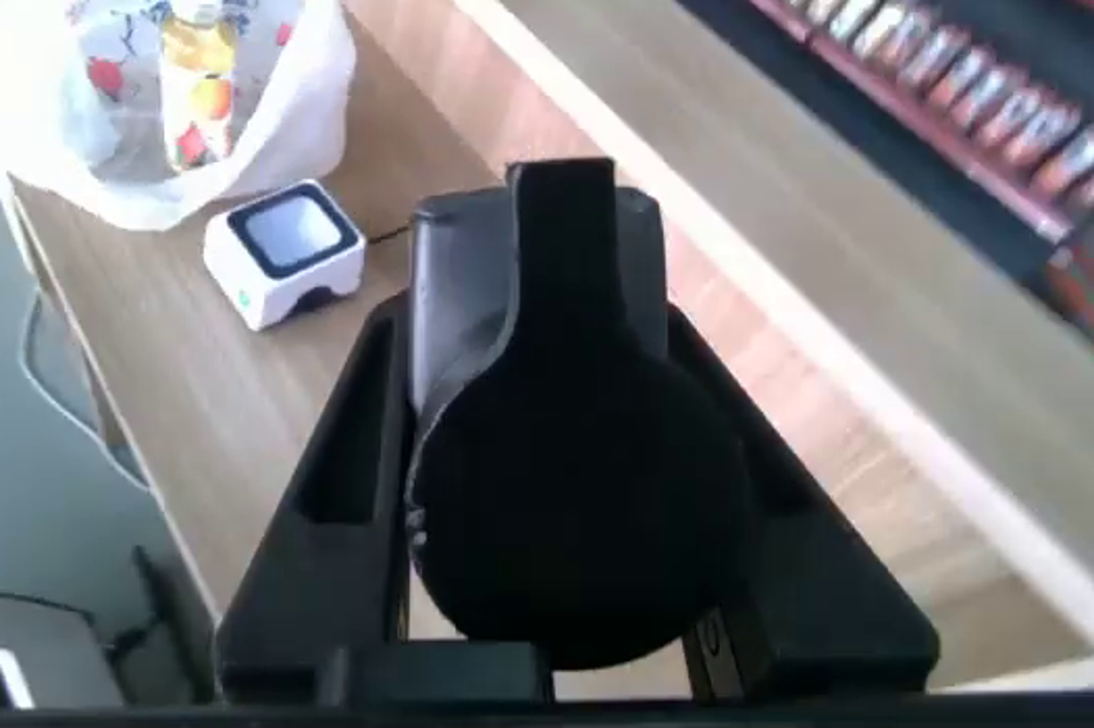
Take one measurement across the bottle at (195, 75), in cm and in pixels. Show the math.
Actual size ≈ 6.1 cm
Edge pixels: (161, 75), (231, 75)
Apparent size = 231 − 161 = 70 px
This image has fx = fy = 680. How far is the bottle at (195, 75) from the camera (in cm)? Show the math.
Distance = focal length × actual size ÷ apparent size = 680 × 6.1 ÷ 70 = 59.3 cm
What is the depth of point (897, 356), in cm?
36.7
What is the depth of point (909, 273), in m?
0.43
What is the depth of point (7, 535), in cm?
107.8
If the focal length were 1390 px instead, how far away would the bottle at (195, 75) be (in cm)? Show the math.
Distance = focal length × actual size ÷ apparent size = 1390 × 6.1 ÷ 70 = 121.1 cm
